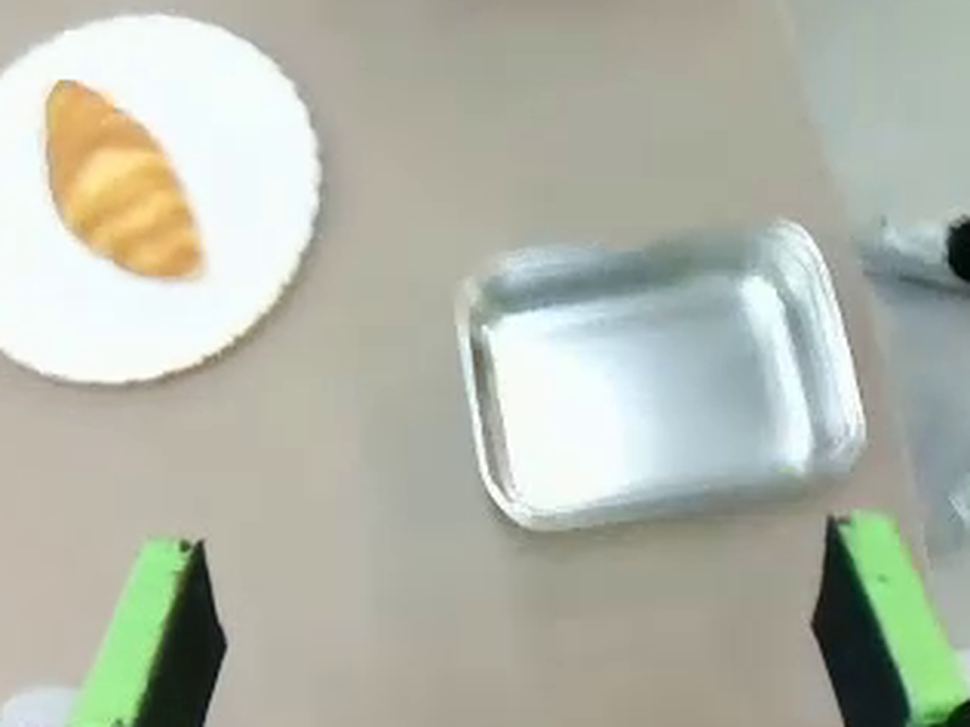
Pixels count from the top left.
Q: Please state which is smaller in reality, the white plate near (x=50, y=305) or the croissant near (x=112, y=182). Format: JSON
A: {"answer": "croissant"}
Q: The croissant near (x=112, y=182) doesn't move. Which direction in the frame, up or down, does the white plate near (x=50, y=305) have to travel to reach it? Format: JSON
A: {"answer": "up"}
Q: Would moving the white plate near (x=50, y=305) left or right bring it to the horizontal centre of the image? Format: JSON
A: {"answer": "right"}
